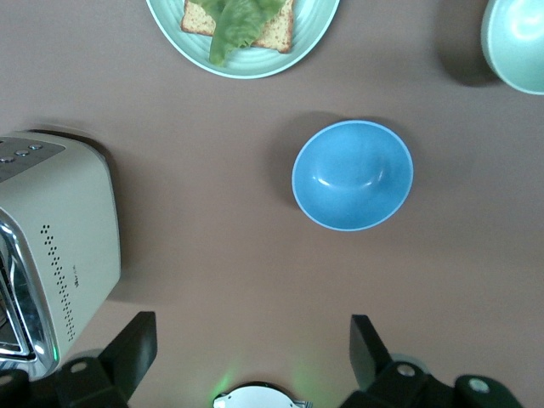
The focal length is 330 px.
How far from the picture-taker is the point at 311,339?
58.1 centimetres

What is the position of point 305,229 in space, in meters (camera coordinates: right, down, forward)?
(0.044, 0.032, 0.474)

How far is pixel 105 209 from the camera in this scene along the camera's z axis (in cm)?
43.0

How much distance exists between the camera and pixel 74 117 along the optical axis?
1.370 feet

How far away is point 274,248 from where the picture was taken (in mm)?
494

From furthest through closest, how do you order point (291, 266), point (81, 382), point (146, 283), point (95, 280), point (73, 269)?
point (146, 283), point (291, 266), point (95, 280), point (73, 269), point (81, 382)

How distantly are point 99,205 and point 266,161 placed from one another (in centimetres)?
21.9

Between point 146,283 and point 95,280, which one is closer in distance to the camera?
point 95,280

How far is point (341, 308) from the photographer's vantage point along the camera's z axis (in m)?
0.541

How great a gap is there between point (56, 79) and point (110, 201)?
0.159 m

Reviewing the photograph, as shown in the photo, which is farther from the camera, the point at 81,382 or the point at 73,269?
the point at 73,269

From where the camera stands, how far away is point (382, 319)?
54.5 cm

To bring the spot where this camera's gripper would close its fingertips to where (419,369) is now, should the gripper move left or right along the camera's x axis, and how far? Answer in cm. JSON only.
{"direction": "right", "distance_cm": 5.7}

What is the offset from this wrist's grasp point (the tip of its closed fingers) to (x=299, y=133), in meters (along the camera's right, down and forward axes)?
(0.041, -0.155, 0.244)

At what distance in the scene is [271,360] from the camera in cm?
61.8

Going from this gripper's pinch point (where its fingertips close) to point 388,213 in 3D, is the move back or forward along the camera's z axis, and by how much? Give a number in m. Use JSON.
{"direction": "forward", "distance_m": 0.225}

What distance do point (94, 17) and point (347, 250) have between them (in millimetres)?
428

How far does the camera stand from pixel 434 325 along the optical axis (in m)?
0.543

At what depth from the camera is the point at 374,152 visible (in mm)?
398

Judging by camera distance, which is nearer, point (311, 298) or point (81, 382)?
point (81, 382)

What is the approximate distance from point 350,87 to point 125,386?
35.8 cm

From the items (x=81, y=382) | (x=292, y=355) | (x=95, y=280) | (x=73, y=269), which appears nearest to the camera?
(x=81, y=382)

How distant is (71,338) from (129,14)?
0.385 metres

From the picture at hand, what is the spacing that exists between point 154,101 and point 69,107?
0.112 m

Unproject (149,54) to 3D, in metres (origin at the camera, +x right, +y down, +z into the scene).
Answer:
(-0.144, -0.176, 0.376)

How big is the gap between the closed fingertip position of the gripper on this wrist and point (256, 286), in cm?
37.3

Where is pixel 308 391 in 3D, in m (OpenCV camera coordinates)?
(0.067, 0.368, 0.656)
